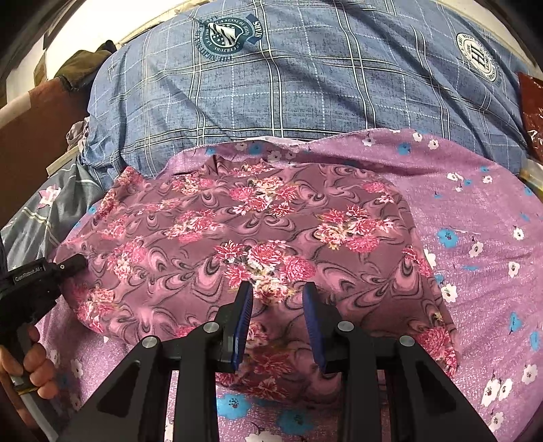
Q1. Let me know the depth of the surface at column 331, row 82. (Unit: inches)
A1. 10.4 in

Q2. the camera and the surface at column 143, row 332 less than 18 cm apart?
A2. Yes

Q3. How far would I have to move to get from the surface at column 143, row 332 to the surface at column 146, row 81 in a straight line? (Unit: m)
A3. 0.501 m

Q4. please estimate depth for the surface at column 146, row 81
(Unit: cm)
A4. 31.4 cm

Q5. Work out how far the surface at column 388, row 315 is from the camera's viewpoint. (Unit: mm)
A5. 115 mm

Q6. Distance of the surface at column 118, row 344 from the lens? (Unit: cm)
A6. 11.4 cm

